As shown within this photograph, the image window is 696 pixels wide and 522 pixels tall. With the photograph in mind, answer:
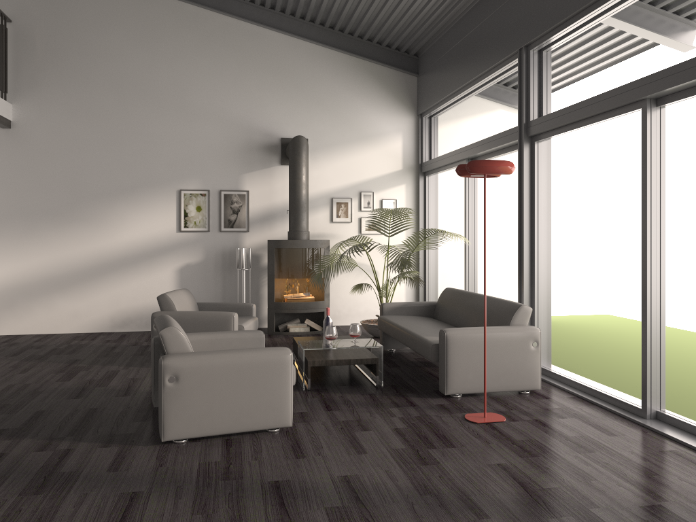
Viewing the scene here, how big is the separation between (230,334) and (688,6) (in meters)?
5.31

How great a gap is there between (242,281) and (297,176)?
1569 mm

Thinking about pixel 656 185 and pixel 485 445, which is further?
pixel 656 185

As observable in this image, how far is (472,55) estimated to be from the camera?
6.86m

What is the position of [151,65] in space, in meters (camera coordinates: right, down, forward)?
(-2.66, -2.34, 8.17)

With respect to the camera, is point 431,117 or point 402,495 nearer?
point 402,495

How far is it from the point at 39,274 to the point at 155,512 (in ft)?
20.0

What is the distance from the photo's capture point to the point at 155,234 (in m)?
8.19

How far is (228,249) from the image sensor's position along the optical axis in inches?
330

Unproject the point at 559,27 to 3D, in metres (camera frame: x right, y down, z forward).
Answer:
(1.80, -1.79, 5.13)

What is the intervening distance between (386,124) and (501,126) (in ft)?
5.91

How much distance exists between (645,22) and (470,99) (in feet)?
10.7

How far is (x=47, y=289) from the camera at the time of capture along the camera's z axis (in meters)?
7.92

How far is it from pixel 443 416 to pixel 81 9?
7099 mm

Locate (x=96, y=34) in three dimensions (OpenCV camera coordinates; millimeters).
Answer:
(-3361, -2714, 8038)

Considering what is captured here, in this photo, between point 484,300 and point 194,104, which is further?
point 194,104

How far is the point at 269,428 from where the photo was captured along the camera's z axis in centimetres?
387

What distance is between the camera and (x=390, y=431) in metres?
3.92

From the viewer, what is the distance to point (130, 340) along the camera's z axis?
7.44 meters

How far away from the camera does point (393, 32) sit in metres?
8.16

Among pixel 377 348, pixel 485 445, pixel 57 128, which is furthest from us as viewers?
pixel 57 128

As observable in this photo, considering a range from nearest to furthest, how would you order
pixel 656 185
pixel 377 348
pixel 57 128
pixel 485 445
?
pixel 485 445 < pixel 656 185 < pixel 377 348 < pixel 57 128

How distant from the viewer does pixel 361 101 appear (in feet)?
28.7
